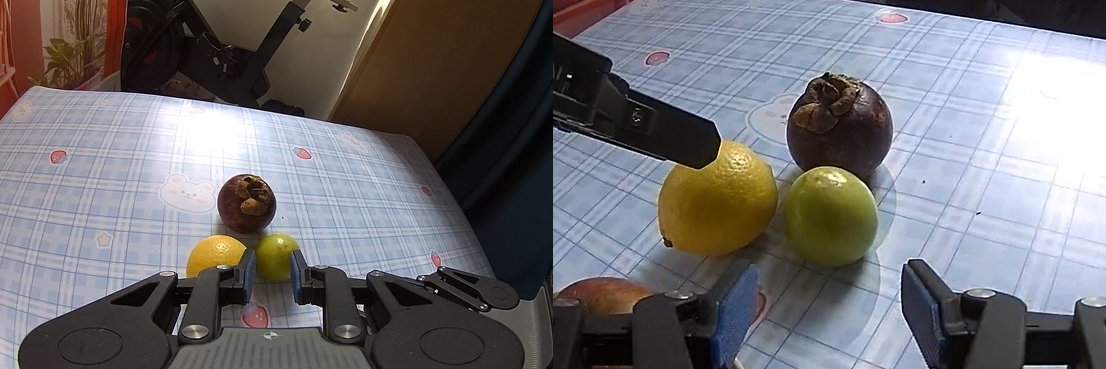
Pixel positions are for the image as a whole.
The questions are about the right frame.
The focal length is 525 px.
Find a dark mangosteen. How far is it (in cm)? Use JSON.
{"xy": [840, 121], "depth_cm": 27.3}
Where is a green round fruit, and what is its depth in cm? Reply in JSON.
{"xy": [832, 216], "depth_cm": 23.7}
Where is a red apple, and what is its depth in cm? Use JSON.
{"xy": [605, 293], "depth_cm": 18.3}
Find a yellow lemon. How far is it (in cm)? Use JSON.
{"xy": [717, 201], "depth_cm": 24.5}
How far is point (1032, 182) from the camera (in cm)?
27.9
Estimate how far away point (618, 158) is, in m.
0.36
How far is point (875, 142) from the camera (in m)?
0.28
